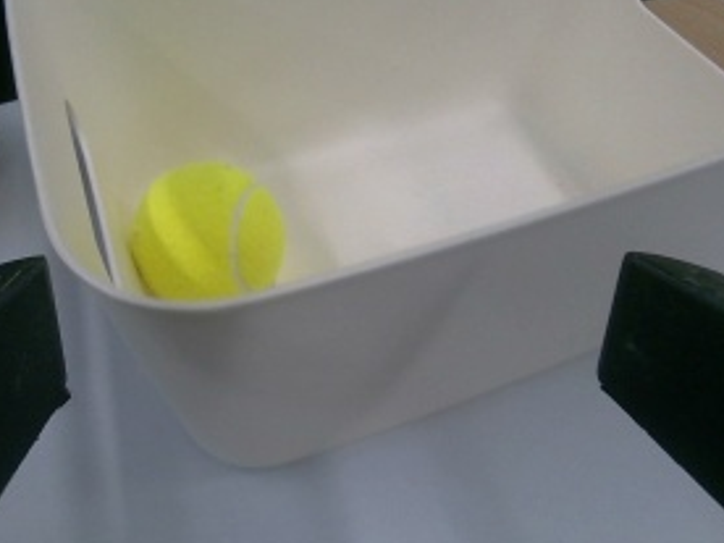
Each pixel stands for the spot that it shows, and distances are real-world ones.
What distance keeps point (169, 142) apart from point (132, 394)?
0.122 m

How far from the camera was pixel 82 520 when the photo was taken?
215 millimetres

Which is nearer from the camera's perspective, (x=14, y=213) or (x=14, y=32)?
(x=14, y=32)

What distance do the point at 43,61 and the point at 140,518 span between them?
174 millimetres

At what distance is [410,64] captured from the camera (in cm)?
31.6

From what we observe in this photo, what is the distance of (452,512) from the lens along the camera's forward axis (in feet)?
0.755

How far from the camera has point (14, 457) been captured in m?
0.072

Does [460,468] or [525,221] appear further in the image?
[460,468]

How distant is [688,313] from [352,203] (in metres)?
0.239

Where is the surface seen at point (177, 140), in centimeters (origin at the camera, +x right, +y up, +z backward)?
(-9.1, 6.5, -27.4)

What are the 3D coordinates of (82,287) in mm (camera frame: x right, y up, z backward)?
(-143, -8, -277)

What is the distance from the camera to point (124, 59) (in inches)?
9.22

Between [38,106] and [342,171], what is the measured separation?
0.194 meters

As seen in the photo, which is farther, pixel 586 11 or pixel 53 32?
pixel 586 11

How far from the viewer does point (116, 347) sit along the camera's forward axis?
0.851 ft

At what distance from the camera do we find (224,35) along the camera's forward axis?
0.257 meters

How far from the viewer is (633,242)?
0.160m
